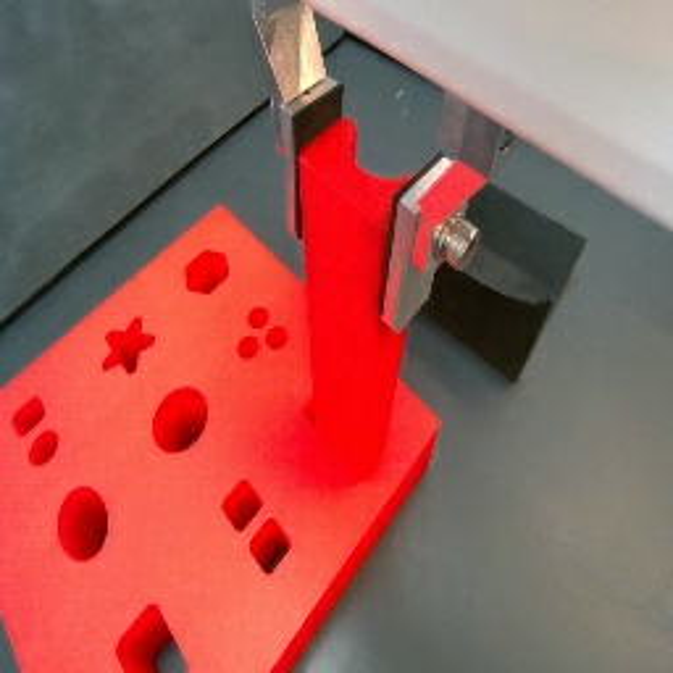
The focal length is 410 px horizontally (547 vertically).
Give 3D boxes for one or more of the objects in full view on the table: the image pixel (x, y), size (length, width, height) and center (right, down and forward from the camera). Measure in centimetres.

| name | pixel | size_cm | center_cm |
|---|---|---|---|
| black block | [500, 303] | [10.9, 9.1, 6.3] | [13.3, -4.5, 32.9] |

